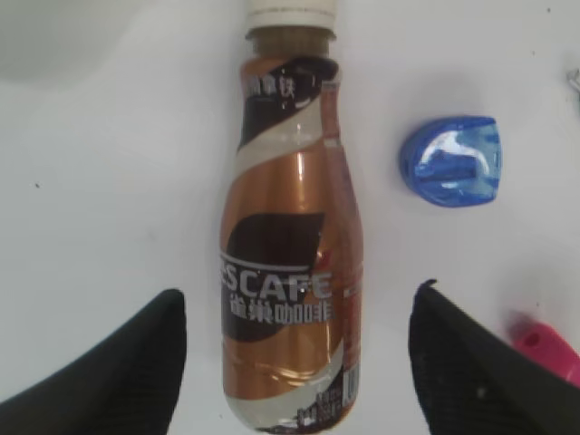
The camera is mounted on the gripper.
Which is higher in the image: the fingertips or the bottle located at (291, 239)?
the bottle located at (291, 239)

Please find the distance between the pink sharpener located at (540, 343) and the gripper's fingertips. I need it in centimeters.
approx 13.9 cm

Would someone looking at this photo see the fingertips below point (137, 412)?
no

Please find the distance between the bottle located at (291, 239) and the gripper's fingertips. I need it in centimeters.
approx 3.7 cm

